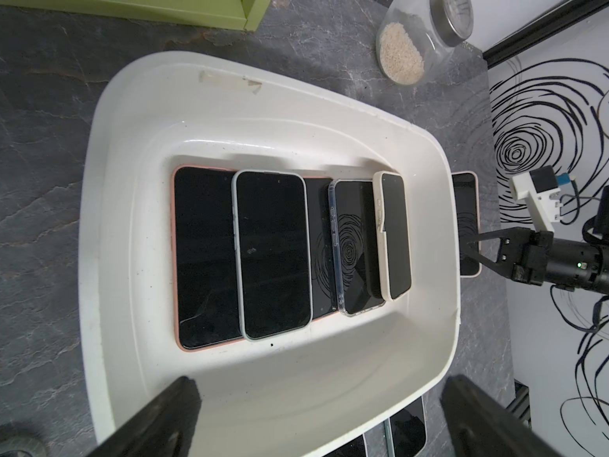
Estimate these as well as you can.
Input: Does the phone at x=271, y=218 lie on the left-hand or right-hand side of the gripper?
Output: Left
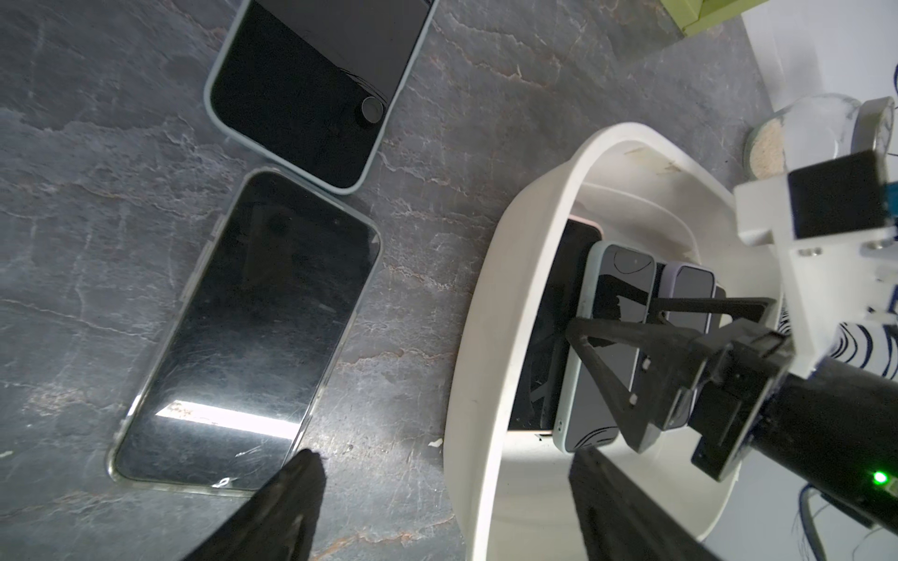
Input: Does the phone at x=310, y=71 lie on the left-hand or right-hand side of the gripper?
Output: Left
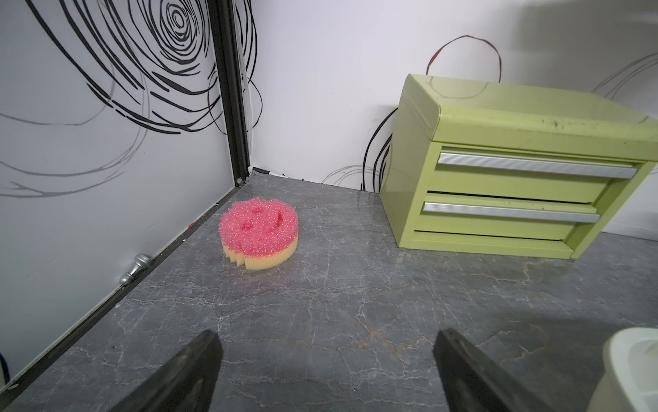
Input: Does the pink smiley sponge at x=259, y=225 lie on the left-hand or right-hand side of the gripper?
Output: Left
